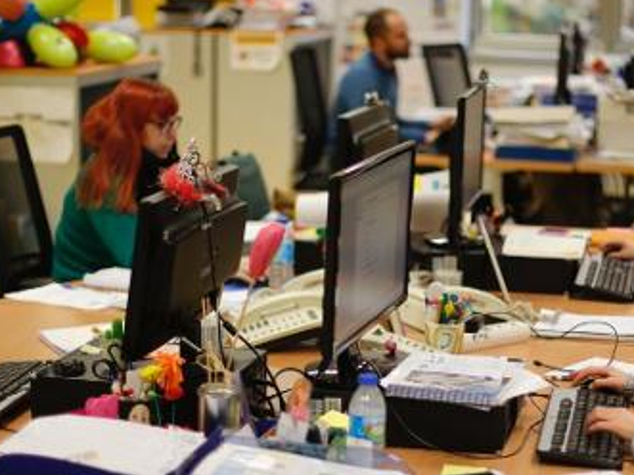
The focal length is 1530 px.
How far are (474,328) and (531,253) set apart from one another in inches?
29.5

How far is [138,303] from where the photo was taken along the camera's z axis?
9.19 ft

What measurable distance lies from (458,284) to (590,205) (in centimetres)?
396

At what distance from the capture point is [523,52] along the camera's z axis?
10383 millimetres

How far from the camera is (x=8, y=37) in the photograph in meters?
6.45

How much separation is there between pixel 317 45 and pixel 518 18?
1.55 metres

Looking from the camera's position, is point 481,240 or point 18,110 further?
point 18,110

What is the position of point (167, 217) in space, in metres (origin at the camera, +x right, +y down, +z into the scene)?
(-0.27, -0.04, 2.83)

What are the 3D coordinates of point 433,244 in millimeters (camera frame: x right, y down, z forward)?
(337, 19, 4413)

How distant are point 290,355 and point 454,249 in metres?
0.90

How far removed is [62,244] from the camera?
15.0 ft

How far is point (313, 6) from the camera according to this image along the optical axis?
33.0 ft

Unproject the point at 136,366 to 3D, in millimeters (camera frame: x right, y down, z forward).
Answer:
(-339, 244, 2904)

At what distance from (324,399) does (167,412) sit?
32cm

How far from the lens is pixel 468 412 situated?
2834mm

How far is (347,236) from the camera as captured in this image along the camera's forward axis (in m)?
2.87

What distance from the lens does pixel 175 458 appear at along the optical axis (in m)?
2.44

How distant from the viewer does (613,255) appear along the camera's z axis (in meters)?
4.60

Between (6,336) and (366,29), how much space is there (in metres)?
4.63

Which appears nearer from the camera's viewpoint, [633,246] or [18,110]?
[633,246]

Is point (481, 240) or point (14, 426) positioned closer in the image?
point (14, 426)

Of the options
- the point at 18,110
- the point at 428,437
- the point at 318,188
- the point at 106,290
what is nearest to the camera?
the point at 428,437

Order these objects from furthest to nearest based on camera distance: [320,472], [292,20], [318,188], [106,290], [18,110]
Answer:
[292,20]
[318,188]
[18,110]
[106,290]
[320,472]
